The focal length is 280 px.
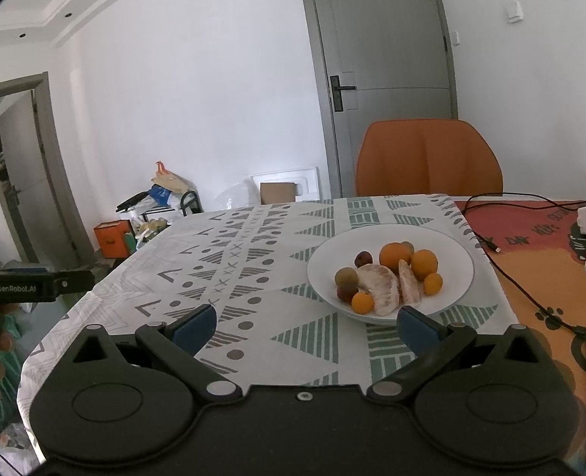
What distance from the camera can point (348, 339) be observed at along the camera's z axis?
284 mm

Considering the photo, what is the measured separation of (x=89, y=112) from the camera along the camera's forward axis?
76.09 inches

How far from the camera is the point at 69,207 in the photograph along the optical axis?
2.176 metres

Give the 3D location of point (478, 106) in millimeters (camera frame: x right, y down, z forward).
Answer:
(996, -718, 1167)

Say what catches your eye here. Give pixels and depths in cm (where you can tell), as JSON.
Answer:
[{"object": "black cable", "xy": [521, 288]}, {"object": "white plate", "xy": [456, 254], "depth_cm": 32.4}, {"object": "orange chair", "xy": [429, 156], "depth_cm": 81.4}, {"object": "kiwi", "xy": [346, 276], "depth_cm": 34.5}]

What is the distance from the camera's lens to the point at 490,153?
2.299 feet

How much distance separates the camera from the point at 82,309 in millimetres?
402

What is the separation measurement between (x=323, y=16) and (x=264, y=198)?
131.9 centimetres

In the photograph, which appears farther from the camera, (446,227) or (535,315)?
(446,227)

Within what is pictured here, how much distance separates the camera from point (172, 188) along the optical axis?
195.7 centimetres

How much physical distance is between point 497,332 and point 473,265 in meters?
0.088

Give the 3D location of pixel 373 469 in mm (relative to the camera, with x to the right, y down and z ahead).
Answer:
(13, 38, 33)

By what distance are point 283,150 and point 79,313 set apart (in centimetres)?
166.2

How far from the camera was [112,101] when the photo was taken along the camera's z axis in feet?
6.103

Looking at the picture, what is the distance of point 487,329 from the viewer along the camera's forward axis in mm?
242

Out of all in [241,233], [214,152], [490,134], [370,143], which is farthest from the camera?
[214,152]

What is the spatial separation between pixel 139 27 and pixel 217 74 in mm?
928

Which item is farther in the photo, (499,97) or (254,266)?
(499,97)
